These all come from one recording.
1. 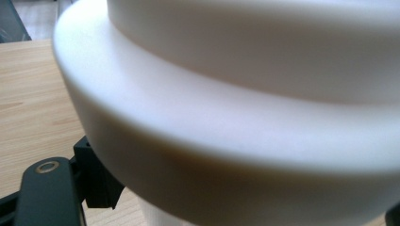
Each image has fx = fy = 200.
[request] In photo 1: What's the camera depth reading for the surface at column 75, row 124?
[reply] 232 mm.
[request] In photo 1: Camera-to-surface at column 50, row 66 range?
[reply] 311 mm.
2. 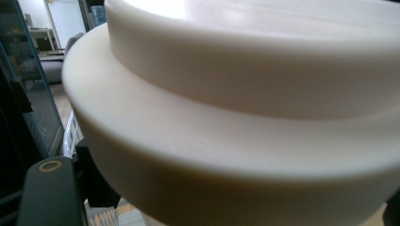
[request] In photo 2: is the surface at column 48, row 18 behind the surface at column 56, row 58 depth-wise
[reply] Yes.
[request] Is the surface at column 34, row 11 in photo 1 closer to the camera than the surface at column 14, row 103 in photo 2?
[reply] No.
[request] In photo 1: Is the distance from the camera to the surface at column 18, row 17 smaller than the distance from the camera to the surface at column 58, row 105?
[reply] No.
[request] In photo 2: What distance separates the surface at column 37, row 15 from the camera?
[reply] 3619 mm.
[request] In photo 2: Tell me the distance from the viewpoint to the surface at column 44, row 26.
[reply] 3707 mm.
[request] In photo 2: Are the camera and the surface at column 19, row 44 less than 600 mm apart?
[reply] No.
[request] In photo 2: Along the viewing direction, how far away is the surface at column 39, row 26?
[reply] 3675 mm.
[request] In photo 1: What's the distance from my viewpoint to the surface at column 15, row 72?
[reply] 294 mm.
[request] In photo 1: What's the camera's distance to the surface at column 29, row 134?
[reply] 216 mm.
